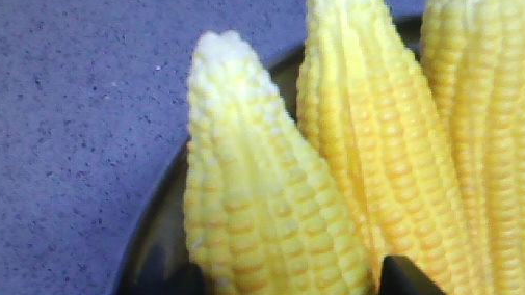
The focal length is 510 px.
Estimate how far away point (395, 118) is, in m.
0.132
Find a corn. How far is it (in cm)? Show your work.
Pixel: (273, 241)
Edge pixels: (190, 254), (353, 224)
Span in pixels = √((353 − 190)² + (254 − 224)²) = 166 px
Physical span ≈ 3.5 cm
Distance = focal length × physical span / span in pixels = 510 × 3.5 / 166 = 10.8 cm
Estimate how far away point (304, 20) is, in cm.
35.4
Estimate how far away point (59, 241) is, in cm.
24.7
